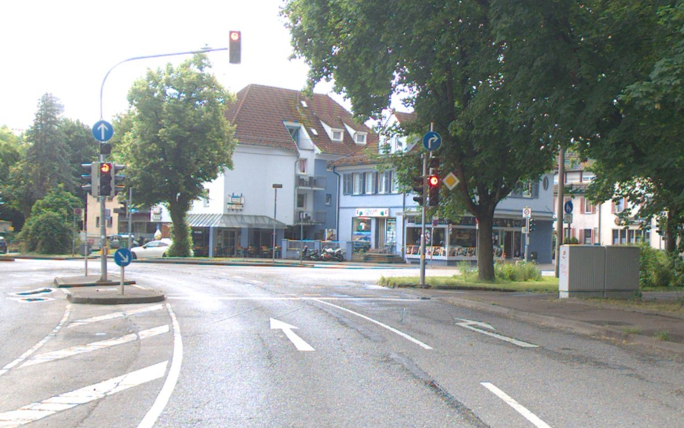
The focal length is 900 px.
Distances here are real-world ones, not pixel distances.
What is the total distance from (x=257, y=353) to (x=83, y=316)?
660cm

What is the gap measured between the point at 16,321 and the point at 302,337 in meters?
5.78

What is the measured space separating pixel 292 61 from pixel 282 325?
10.9 meters

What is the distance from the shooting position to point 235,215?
73706mm

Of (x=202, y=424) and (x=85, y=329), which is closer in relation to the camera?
(x=202, y=424)

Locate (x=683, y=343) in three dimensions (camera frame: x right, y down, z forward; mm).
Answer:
(4662, 1686, 11969)

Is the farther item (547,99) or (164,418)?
(547,99)

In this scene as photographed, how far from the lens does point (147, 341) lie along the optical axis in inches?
536

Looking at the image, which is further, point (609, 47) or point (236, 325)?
point (609, 47)

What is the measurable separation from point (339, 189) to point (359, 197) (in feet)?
9.01

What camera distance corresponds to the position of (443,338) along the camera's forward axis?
45.1 ft

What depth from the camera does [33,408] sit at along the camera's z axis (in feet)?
27.6

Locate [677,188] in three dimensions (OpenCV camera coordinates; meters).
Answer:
(7.46, -0.54, 19.61)

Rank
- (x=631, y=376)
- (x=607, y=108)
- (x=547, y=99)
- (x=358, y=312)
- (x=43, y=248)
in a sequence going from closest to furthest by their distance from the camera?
(x=631, y=376)
(x=607, y=108)
(x=358, y=312)
(x=547, y=99)
(x=43, y=248)

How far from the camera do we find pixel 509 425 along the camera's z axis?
7.40 metres

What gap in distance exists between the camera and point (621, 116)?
19360 mm

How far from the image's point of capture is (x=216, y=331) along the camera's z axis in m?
15.0

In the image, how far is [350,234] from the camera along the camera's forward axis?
236ft

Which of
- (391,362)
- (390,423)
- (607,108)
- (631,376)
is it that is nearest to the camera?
(390,423)

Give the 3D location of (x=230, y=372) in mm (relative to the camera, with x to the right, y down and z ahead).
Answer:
(-1279, 1747, 10509)

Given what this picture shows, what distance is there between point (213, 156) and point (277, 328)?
41.3 m

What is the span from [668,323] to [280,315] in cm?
716

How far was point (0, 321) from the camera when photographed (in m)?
17.0
